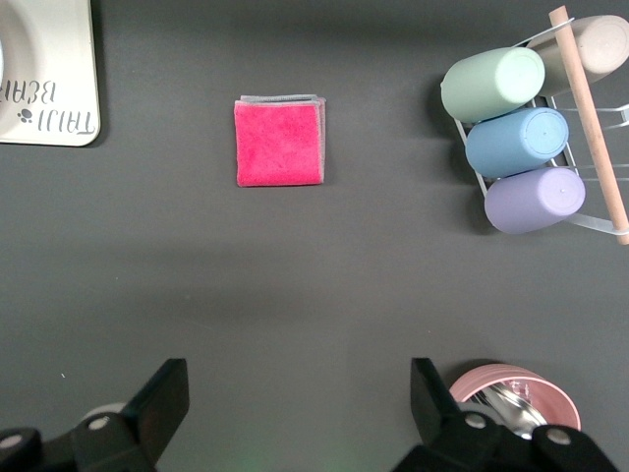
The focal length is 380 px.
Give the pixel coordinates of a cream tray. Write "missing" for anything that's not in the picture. x=47, y=75
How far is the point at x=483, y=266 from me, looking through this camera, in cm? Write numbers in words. Fifty-eight centimetres.
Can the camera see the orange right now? No.
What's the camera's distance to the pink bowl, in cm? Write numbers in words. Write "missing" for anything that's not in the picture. Fifty-nine centimetres.
